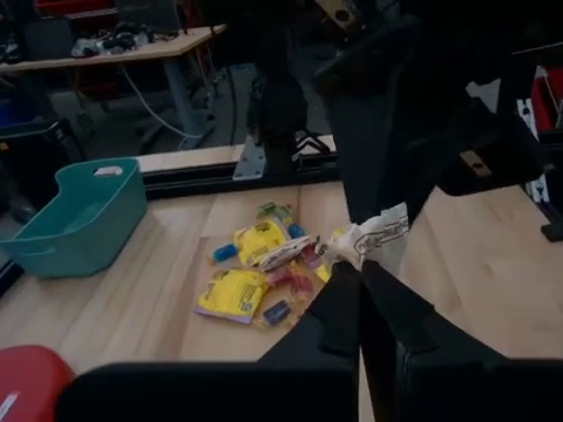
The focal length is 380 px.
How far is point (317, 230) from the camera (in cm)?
53.3
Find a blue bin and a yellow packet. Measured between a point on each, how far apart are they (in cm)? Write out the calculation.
Blue bin: pixel (70, 240), depth ≈ 46.4 cm
Yellow packet: pixel (229, 300), depth ≈ 42.6 cm
Gap in the image plane ≈ 21.4 cm
Depth gap = 46.4 − 42.6 = 3.8 cm
Total distance = √(gap in the image plane² + depth gap²) = √(21.4² + 3.8²) = 21.7 cm
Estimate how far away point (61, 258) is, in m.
0.48
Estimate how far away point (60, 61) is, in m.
2.34
